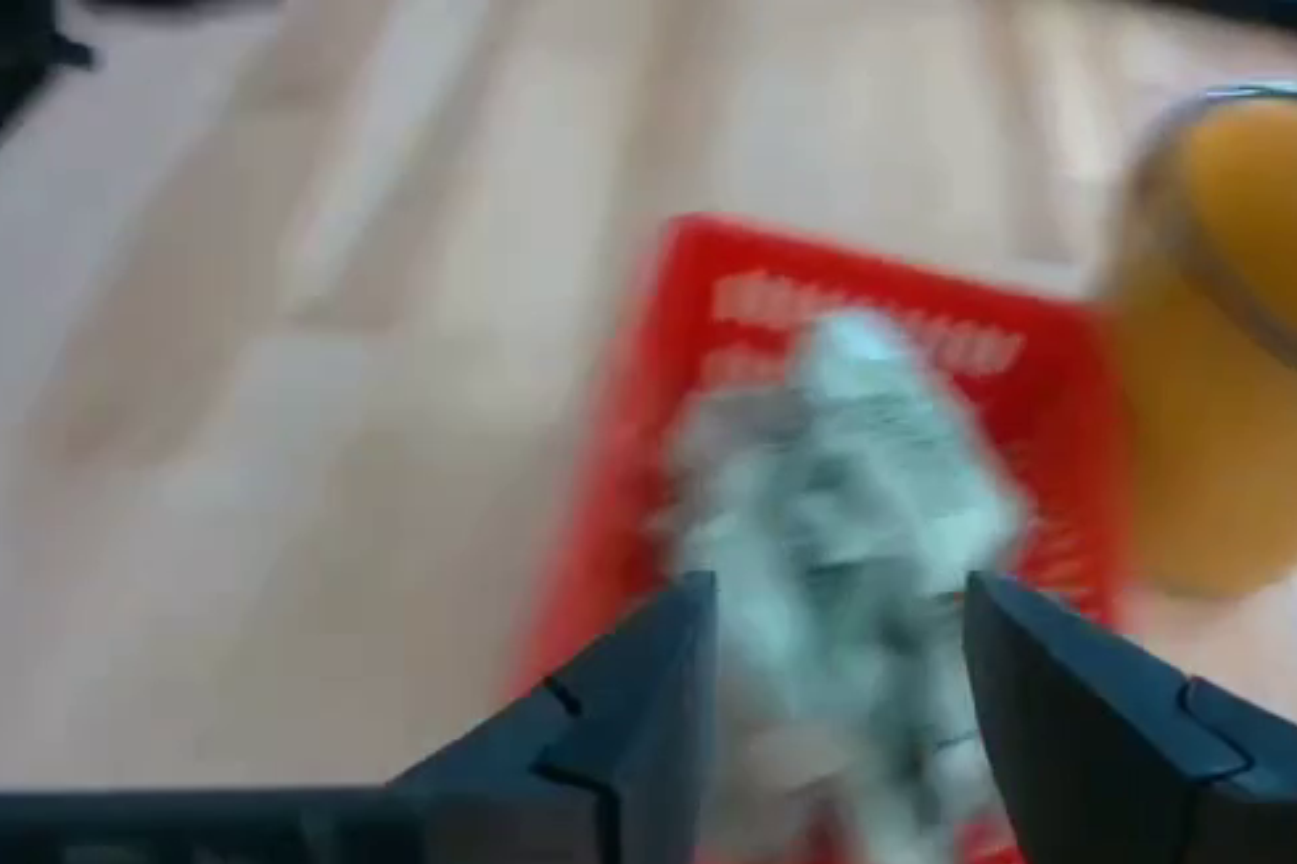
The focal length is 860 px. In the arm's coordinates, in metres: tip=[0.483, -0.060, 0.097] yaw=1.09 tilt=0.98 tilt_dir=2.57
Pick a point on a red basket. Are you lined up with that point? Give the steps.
Red basket: at (746, 278)
Going straight down, the gripper lands at: (795, 748)
Gap right in the picture ≈ -0.013 m
Gap up in the picture ≈ 0.115 m
Picture right, in the arm's axes = (cos(yaw), sin(yaw)) = (cos(1.09), sin(1.09)) = (0.462, 0.887)
Picture up, in the arm's axes = (-sin(yaw), cos(yaw)) = (-0.887, 0.462)
Move = gap right · picture right + gap up · picture up = -0.013 · (0.462, 0.887) + 0.115 · (-0.887, 0.462) = (-0.108, 0.042) m
New position = tip + move = (0.483, -0.060) + (-0.108, 0.042) = (0.375, -0.018) m
Length of the move = √((-0.108)² + 0.042²) = 0.116 m
Lined up (within 0.02 m)? 0.116 ≥ 0.02, so no
